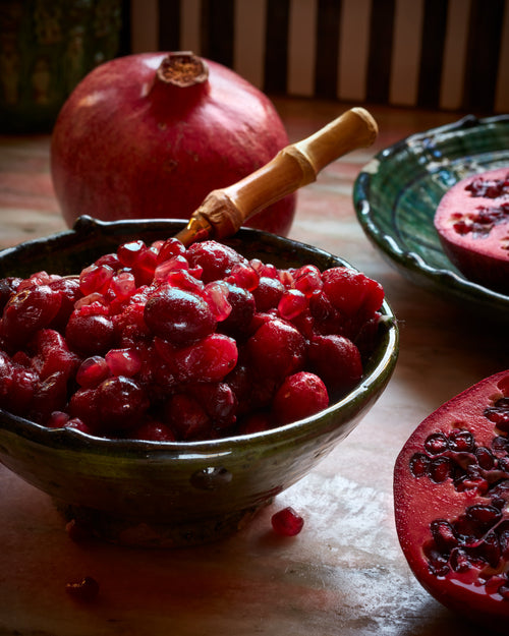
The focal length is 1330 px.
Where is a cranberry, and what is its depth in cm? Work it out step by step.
Location: (179, 315)
Edges: (145, 305), (215, 328)
Span in the image = √((215 − 145)² + (328 − 305)²) = 74 px
Real span ≈ 1.8 cm
Depth = focal length × real span / span in the image = 1330 × 1.8 / 74 = 32.4 cm
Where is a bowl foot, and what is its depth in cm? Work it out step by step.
Location: (156, 529)
Edges: (64, 517), (247, 523)
Span in the image = √((247 − 64)² + (523 − 517)²) = 183 px
Real span ≈ 5.0 cm
Depth = focal length × real span / span in the image = 1330 × 5.0 / 183 = 36.3 cm
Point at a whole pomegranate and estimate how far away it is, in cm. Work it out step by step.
Location: (163, 140)
Edges: (51, 147), (285, 132)
Span in the image = √((285 − 51)² + (147 − 132)²) = 234 px
Real span ≈ 8.7 cm
Depth = focal length × real span / span in the image = 1330 × 8.7 / 234 = 49.4 cm
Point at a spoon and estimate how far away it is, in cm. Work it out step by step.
Location: (279, 176)
Edges: (179, 239), (371, 117)
Span in the image = √((371 − 179)² + (239 − 117)²) = 227 px
Real span ≈ 7.2 cm
Depth = focal length × real span / span in the image = 1330 × 7.2 / 227 = 42.2 cm
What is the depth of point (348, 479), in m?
0.393
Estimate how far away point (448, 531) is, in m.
0.337
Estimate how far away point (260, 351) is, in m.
0.345
